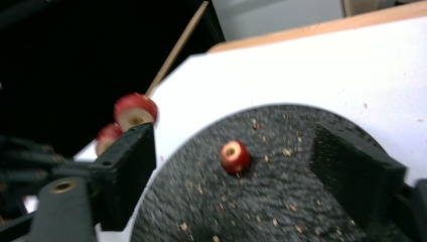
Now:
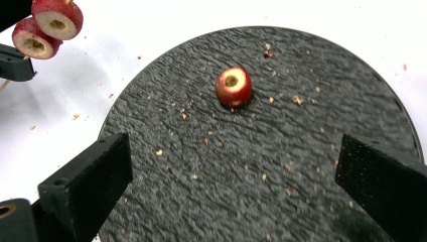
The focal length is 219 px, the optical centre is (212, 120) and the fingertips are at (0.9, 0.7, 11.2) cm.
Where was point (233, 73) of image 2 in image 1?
[230, 146]
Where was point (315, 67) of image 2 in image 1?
[292, 124]
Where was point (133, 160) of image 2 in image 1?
[163, 239]
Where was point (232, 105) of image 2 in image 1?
[236, 171]
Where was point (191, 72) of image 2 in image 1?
[201, 155]
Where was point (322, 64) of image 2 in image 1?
[297, 120]
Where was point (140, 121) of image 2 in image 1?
[166, 204]
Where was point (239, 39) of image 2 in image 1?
[232, 122]
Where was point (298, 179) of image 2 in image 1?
[304, 216]
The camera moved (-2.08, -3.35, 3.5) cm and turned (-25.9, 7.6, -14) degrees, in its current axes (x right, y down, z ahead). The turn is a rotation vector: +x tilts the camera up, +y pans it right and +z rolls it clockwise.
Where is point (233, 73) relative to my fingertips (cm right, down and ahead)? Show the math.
In image 1: (230, 146)
Lens distortion: small
With the camera's turn undone = (230, 146) rotated by (25.9, -7.6, 14) degrees = (206, 45)
Parallax in y = 45 - 73 = -28 px
Pixels from centre = 45 - 120 = -75 px
Depth = (focal length * move down - pixels from centre * move ahead) / parallax = (219 * (-3.35) - (-75) * 3.5) / (-28) = (-733.65 - (-262.5)) / (-28) = -471.15 / (-28) = 16.8 cm
Right of the camera = (x - centre x) * depth / focal length = (233 - 212) * 16.8 / 219 = 1.6 cm
Down from the camera = (y - centre y) * depth / focal length = (73 - 120) * 16.8 / 219 = -3.6 cm
From the fingertips = (right, down, depth) - fingertips = (1.6, -3.6, 16.8) - (0.9, 0.7, 11.2) = (0.7, -4.3, 5.6) cm
Is that point where the fingertips would close? no
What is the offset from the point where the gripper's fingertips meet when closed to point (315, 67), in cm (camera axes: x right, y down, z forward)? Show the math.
In image 1: (292, 124)
Lens distortion: small
With the camera's turn undone = (292, 124) rotated by (25.9, -7.6, 14) degrees = (274, 39)
Parallax in x = 274 - 315 = -41 px
Pixels from centre = 274 - 212 = 62 px
Depth = (focal length * move right - pixels from centre * move ahead) / parallax = (219 * (-2.08) - 62 * 3.5) / (-41) = (-455.52 - 217) / (-41) = -672.52 / (-41) = 16.4 cm
Right of the camera = (x - centre x) * depth / focal length = (315 - 212) * 16.4 / 219 = 7.7 cm
Down from the camera = (y - centre y) * depth / focal length = (67 - 120) * 16.4 / 219 = -4.0 cm
From the fingertips = (right, down, depth) - fingertips = (7.7, -4.0, 16.4) - (0.9, 0.7, 11.2) = (6.8, -4.7, 5.2) cm
Is that point where the fingertips would close? no
